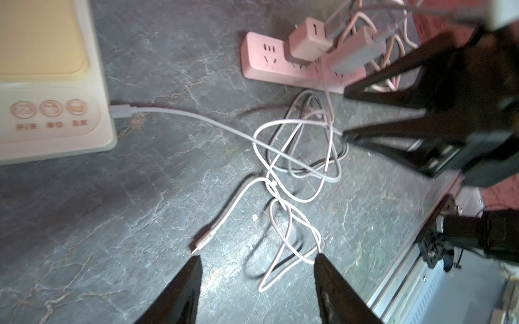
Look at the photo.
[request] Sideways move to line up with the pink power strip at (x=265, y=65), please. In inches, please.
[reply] right: 0.4 in
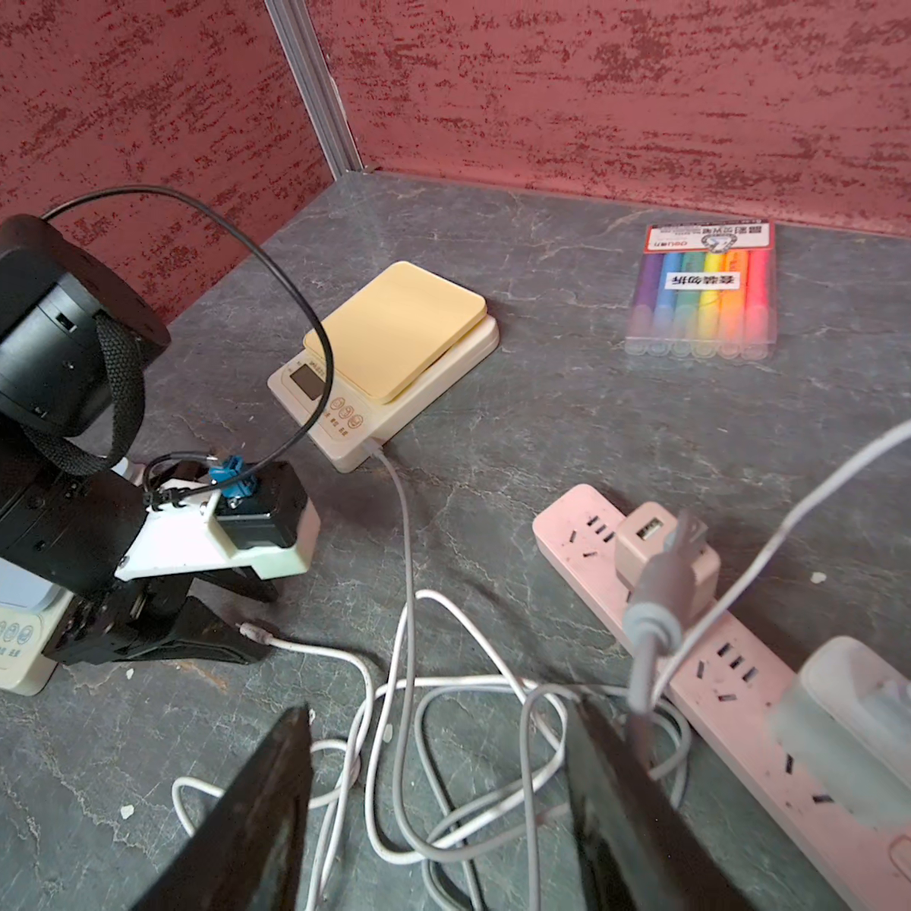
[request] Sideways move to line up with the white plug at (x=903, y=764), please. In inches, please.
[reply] right: 5.6 in
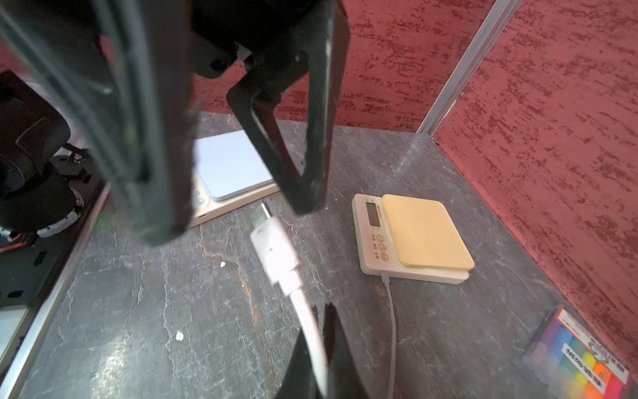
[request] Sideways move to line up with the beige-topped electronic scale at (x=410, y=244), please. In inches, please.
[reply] right: 5.6 in
